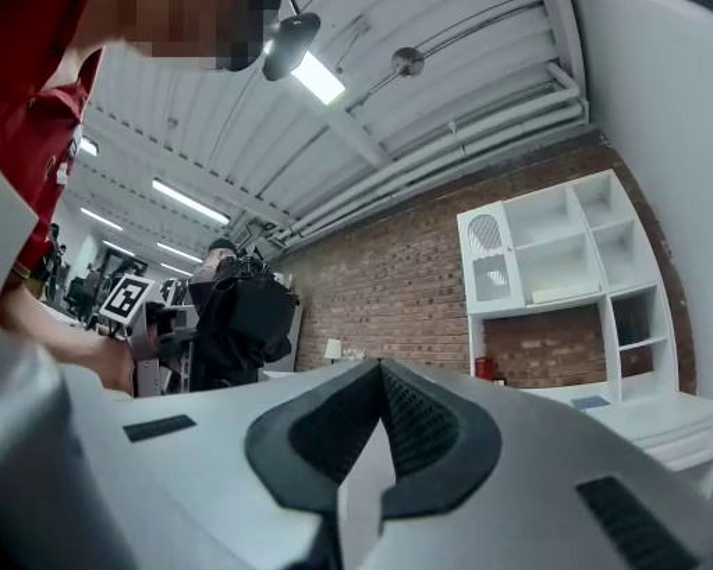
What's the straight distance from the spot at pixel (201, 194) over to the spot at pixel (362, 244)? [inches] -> 108.6 inches.
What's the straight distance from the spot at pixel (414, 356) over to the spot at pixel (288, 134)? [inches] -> 93.7 inches.
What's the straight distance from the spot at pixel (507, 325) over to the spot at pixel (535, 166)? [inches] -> 50.4 inches.
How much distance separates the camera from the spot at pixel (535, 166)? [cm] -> 116.6 centimeters.
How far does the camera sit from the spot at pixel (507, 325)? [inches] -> 45.1 inches.
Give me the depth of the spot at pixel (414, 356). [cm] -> 158.4 centimeters.
